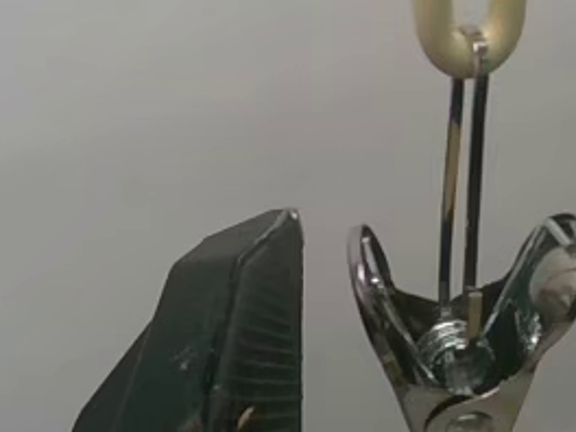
Question: distance camera the spot at (570, 267)
Answer: I'd say 10.9 cm.

Question: Guess how far the spot at (99, 430) is from the lens.
Answer: 7.3 cm or so.

Question: Could you estimate how far the spot at (470, 398) is from the camera?
Answer: I'd say 13.2 cm.

Question: Compute the depth of the spot at (156, 400) in camera coordinates.
Answer: Roughly 7.2 cm.

